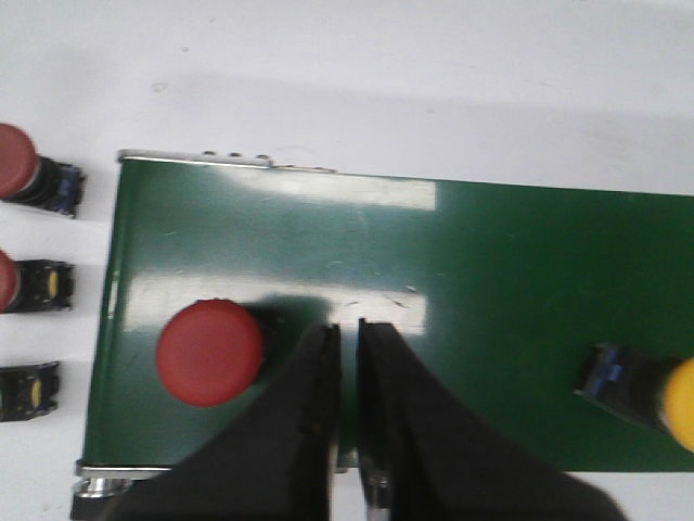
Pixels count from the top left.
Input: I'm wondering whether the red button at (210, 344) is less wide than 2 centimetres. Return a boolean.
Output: False
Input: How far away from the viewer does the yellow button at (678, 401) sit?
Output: Approx. 21.2 centimetres.
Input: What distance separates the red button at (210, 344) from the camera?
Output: Approx. 19.4 centimetres.
